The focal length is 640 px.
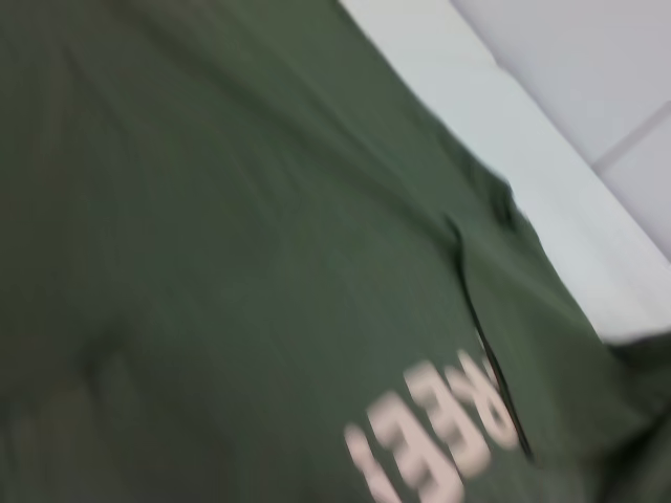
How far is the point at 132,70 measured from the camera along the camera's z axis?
35.5 centimetres

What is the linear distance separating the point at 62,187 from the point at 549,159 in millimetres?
586

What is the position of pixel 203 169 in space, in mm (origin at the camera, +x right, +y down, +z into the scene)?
(-67, -46, 343)

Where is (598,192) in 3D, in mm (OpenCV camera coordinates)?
(321, -76, 768)

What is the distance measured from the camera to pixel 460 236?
0.466m

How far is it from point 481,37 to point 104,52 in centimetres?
65.4

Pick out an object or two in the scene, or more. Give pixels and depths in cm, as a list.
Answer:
- tiled floor [587, 63]: 80.8 cm

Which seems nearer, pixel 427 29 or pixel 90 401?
pixel 90 401

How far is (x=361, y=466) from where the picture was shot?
0.290m

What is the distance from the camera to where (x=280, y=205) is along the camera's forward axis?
1.201ft

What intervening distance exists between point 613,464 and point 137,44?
395 mm

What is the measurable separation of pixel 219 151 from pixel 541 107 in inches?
24.12

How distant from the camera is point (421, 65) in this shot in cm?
65.3

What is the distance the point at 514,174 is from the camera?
0.632m

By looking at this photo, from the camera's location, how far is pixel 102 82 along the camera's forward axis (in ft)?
1.093

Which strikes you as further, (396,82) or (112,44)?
(396,82)

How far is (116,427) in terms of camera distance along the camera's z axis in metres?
0.231

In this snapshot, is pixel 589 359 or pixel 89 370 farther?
pixel 589 359
